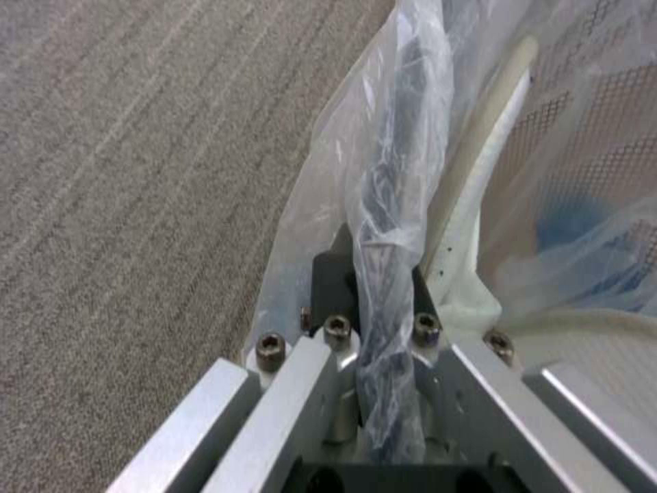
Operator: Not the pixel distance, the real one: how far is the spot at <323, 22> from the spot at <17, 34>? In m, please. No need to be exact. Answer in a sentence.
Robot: The Euclidean distance from the spot at <323, 22> to the spot at <17, 34> measures 0.45 m.
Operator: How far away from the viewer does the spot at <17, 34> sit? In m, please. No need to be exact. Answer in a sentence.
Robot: The spot at <17, 34> has a depth from the camera of 0.46 m.
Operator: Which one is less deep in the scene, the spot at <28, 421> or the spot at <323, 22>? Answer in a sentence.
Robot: Depth-wise, of the spot at <28, 421> and the spot at <323, 22>, the nearer is the spot at <28, 421>.
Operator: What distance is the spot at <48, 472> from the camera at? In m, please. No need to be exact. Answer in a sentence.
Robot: In this image, the depth of the spot at <48, 472> is roughly 0.32 m.
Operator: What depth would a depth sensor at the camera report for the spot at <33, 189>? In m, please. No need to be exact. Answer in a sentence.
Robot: The spot at <33, 189> lies at roughly 0.40 m from the camera.
